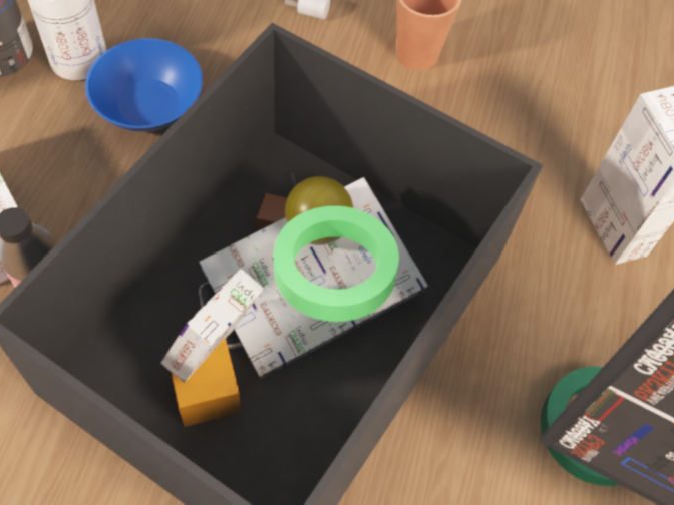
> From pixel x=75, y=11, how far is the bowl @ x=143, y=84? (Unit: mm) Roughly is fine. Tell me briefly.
The 3D distance between pixel x=75, y=11 and the bowl @ x=143, y=84 comes to 123 mm.
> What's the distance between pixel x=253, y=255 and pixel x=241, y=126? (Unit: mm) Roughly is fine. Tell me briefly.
Taking depth into account, pixel x=253, y=255 and pixel x=241, y=126 are 146 mm apart.
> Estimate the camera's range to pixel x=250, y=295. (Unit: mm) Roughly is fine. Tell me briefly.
The range from the camera to pixel x=250, y=295 is 748 mm.
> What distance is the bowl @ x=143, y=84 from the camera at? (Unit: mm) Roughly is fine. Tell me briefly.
In this image, the depth of the bowl @ x=143, y=84 is roughly 1001 mm.
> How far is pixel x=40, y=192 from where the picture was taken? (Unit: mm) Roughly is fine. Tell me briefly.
Pixel x=40, y=192 has a depth from the camera of 923 mm.
